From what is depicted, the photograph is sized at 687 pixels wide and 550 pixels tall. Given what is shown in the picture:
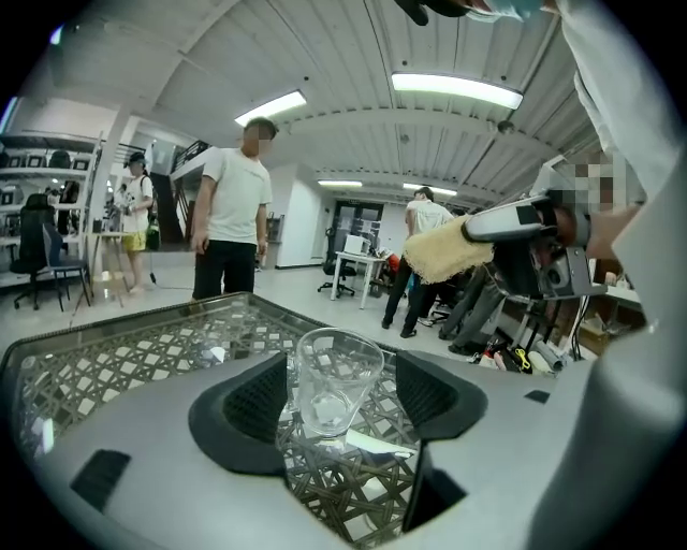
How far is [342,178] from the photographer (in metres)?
3.933

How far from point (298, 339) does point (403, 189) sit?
16.069 ft

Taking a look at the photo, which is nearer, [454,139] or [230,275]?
[230,275]

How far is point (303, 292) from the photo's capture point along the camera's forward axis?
264.1 cm

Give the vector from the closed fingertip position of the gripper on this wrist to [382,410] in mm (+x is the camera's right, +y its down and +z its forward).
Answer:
(44, 136, 73)

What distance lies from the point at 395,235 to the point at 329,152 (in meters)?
3.171

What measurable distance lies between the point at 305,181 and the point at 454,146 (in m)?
3.545

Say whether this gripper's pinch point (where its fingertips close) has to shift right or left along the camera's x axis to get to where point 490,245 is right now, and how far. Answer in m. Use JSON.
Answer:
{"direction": "right", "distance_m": 0.138}

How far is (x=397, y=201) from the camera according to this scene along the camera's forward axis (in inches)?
187.64

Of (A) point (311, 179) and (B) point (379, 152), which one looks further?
(A) point (311, 179)

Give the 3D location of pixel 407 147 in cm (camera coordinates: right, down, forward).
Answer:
(114.5, -232.6, 242.0)

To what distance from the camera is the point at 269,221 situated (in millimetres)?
3842

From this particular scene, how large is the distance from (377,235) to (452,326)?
12.990 ft

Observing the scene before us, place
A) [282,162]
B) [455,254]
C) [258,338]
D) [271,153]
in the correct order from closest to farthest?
1. [455,254]
2. [258,338]
3. [271,153]
4. [282,162]

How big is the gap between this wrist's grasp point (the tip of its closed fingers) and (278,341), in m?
0.251

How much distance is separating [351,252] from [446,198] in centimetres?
352.1

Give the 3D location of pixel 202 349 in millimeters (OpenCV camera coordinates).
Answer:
(-246, 130, 212)

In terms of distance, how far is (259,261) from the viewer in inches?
145.00

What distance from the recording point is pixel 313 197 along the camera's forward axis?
450.5cm

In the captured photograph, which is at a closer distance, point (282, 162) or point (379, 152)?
point (379, 152)

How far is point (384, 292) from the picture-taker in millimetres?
3660

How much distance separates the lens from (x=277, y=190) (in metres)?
3.757

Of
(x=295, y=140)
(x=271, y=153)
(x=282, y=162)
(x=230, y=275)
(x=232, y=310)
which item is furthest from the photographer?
(x=282, y=162)

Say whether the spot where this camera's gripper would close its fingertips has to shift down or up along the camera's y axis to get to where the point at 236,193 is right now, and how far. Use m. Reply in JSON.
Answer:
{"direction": "up", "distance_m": 0.550}

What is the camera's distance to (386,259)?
375.0 centimetres

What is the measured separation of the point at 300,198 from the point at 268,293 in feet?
9.472

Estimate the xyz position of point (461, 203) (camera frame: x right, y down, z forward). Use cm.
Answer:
(323.0, -197.7, 374.1)
